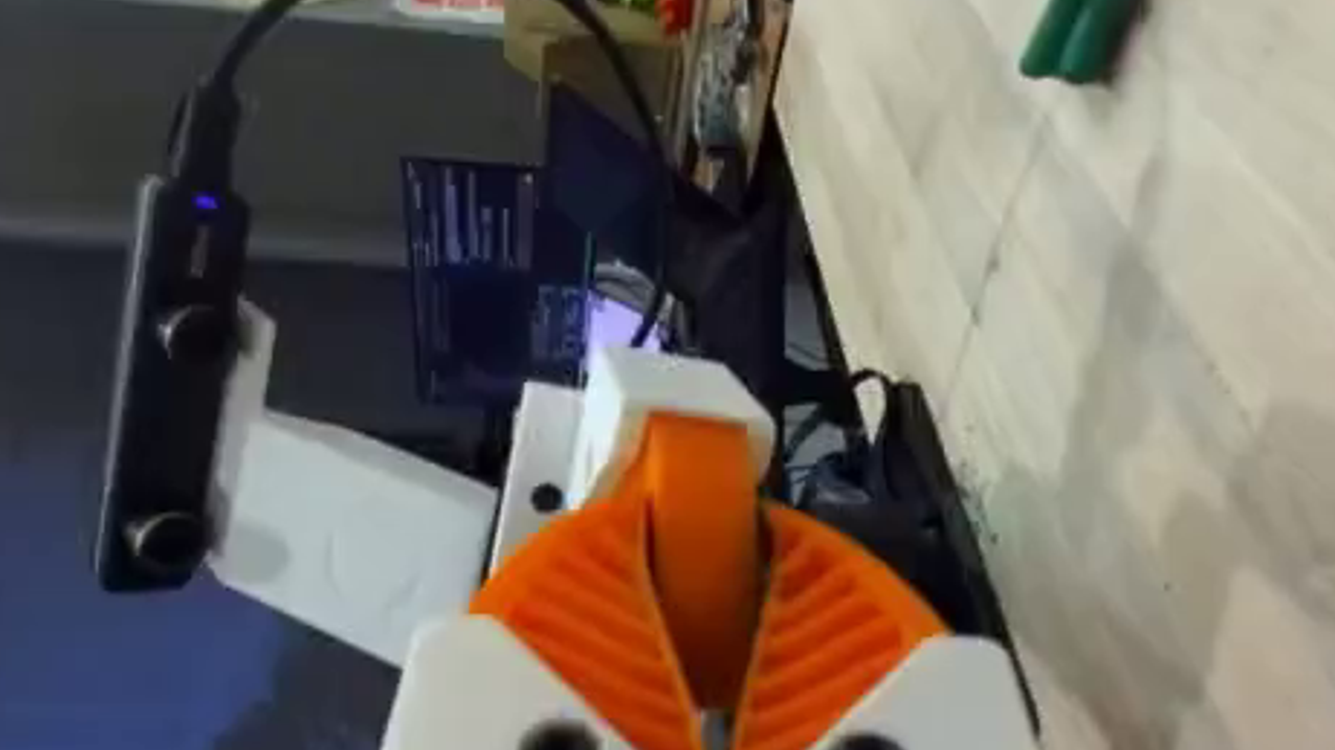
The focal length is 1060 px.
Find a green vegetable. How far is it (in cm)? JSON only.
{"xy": [1093, 18], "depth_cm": 34.6}
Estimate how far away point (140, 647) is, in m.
2.03
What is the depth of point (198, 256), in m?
0.33
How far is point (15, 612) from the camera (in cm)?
201.9
